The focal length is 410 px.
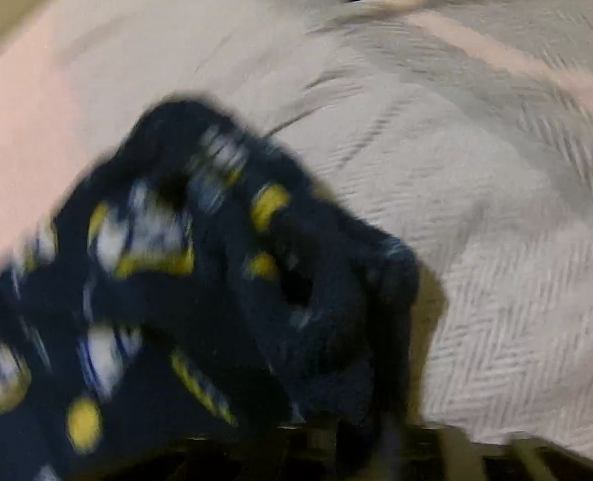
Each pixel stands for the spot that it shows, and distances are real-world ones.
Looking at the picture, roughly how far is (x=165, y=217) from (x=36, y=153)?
326mm

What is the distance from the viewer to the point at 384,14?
28.3 cm

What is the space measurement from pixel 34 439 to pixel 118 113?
0.287 m

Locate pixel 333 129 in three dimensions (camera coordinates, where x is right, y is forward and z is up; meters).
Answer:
(0.021, 0.242, 0.067)

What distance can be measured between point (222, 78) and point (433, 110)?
176 mm

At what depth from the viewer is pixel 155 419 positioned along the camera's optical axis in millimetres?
163

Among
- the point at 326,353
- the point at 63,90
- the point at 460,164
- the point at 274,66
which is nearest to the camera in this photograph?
the point at 326,353

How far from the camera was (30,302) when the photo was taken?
206mm

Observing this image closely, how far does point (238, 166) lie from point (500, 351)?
141 mm

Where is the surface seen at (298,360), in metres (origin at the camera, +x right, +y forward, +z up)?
(0.000, 0.136, -0.040)

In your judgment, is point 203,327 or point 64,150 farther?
point 64,150

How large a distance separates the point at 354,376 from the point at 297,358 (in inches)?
0.79

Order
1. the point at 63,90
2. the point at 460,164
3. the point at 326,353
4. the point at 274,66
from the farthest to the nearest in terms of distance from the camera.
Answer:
the point at 63,90 → the point at 274,66 → the point at 460,164 → the point at 326,353

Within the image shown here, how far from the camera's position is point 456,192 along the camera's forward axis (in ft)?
0.621

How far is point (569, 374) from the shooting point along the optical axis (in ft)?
0.438

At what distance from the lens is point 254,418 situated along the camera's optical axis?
0.473 ft

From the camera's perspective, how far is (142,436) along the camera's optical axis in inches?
6.45

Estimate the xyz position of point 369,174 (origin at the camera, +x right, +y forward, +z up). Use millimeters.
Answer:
(38, 215, 35)

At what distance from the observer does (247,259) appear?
0.162 meters

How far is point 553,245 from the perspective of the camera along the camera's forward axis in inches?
6.32

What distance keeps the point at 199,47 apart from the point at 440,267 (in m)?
0.303

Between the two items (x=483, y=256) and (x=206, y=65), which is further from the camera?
(x=206, y=65)
